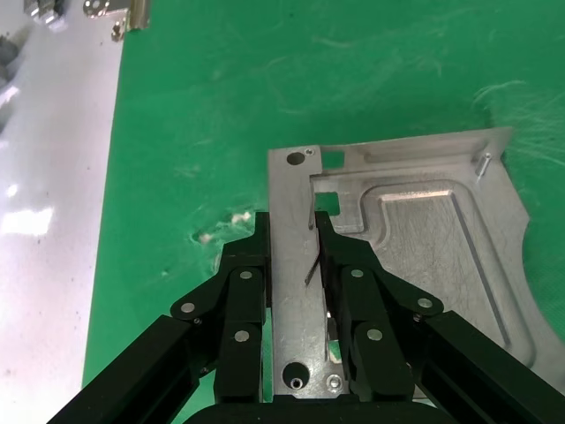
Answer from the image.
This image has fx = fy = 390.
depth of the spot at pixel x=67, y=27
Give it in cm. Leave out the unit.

49.0

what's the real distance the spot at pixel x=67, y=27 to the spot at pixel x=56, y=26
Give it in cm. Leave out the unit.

2.2

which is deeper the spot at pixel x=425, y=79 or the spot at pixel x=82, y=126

spot at pixel x=82, y=126

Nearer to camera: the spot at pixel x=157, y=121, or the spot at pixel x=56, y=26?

spot at pixel x=157, y=121

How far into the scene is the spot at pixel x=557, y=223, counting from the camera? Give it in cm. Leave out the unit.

18.6

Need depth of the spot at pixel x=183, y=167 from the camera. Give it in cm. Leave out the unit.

26.4

